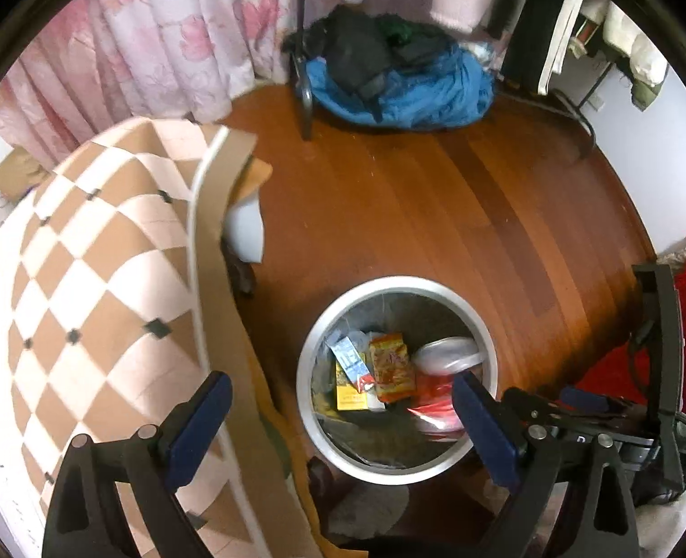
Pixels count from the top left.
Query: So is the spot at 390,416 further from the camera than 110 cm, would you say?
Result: nope
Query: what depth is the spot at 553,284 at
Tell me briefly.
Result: 66.2 cm from the camera.
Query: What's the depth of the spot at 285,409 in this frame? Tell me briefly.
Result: Estimated at 52.2 cm.
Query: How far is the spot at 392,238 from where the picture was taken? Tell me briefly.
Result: Depth: 66.0 cm.
